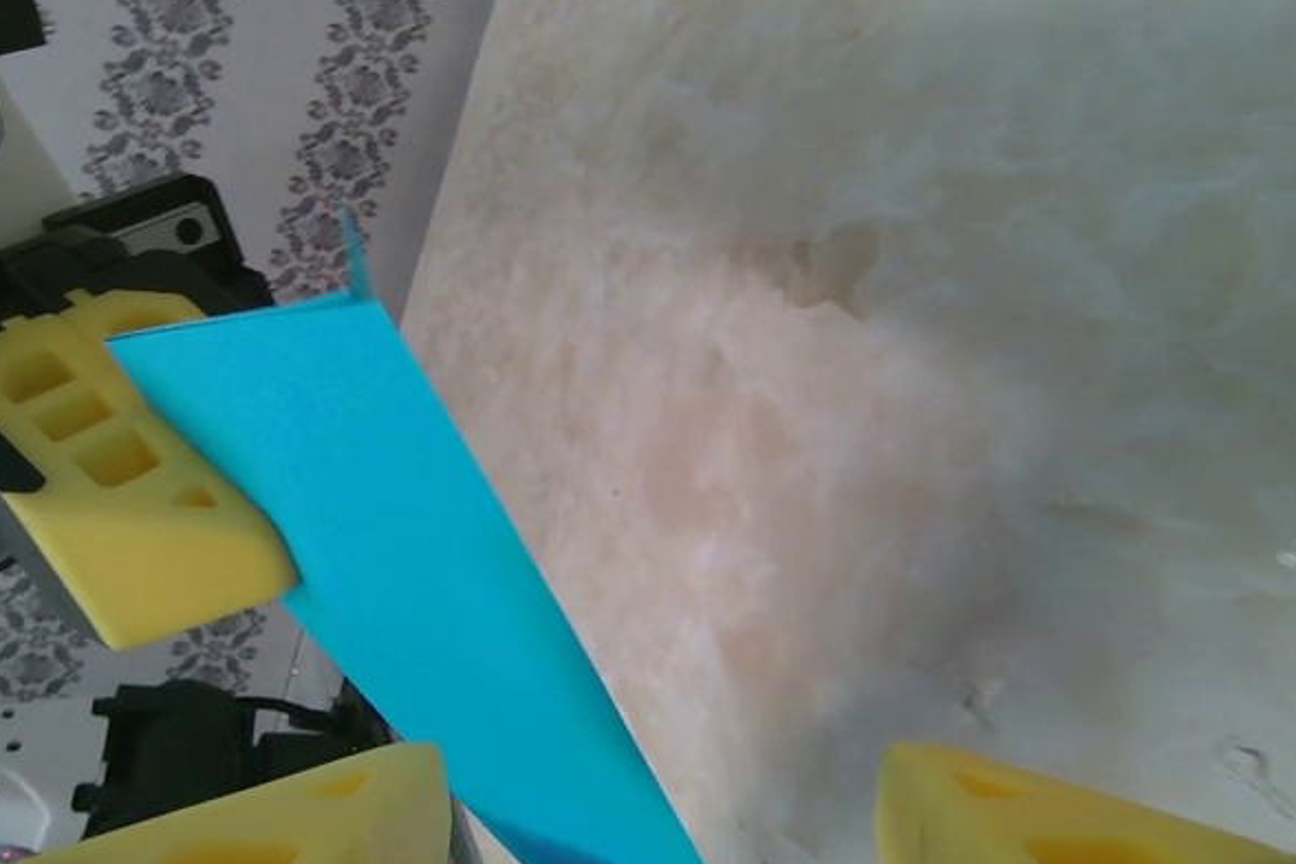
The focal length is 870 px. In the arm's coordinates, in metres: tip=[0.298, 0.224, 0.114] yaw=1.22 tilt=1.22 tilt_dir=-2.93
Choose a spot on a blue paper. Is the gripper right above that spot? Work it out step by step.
Blue paper: at (309, 402)
Spot straight below the gripper: (1166, 818)
Error right in the picture ≈ -0.011 m
Error up in the picture ≈ 0.040 m
Picture right, in the arm's axes = (cos(yaw), sin(yaw)) = (cos(1.22), sin(1.22)) = (0.344, 0.939)
Picture up, in the arm's axes = (-sin(yaw), cos(yaw)) = (-0.939, 0.344)
Move = error right · picture right + error up · picture up = -0.011 · (0.344, 0.939) + 0.040 · (-0.939, 0.344) = (-0.041, 0.003) m
Goal = tip + move = (0.298, 0.224) + (-0.041, 0.003) = (0.257, 0.227) m
Distance to move = √((-0.041)² + 0.003²) = 0.041 m
Lined up (within 0.02 m)? 0.041 ≥ 0.02, so no
